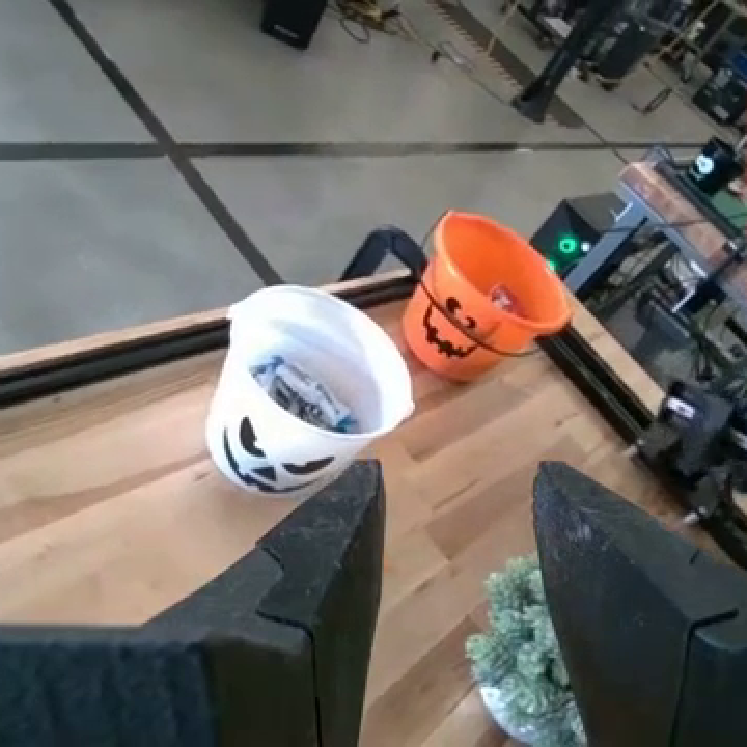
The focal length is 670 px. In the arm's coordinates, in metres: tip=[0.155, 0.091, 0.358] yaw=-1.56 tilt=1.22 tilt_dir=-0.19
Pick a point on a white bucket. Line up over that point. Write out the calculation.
White bucket: pixel (279, 455)
Going straight down, the gripper lands: below the image
Error right in the image: about 0.050 m
Error up in the image: about 0.253 m
Image right, in the arm's axes = (cos(yaw), sin(yaw)) = (cos(-1.56), sin(-1.56)) = (0.011, -1.000)
Image up, in the arm's axes = (-sin(yaw), cos(yaw)) = (1.000, 0.011)
Move = error right * image right + error up * image up = 0.050 * (0.011, -1.000) + 0.253 * (1.000, 0.011) = (0.254, -0.047) m
New position = tip + move = (0.155, 0.091) + (0.254, -0.047) = (0.409, 0.044) m
Distance to move = sqrt(0.254^2 + (-0.047)^2) = 0.258 m
Lined up to begin with (within 0.02 m)? 0.258 >= 0.02, so no
